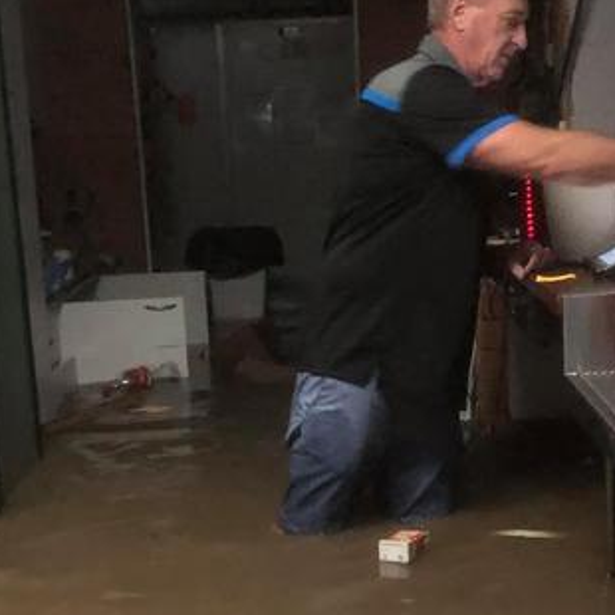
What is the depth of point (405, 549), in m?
2.60
